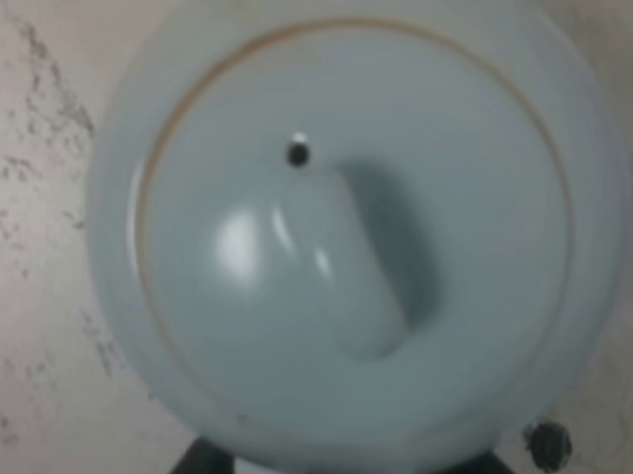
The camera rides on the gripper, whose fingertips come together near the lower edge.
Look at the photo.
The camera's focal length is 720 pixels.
the handle near (334, 247) above/below tool axis (wrist cam): up: 49 mm
camera depth of the handle near (334, 247): 73 mm
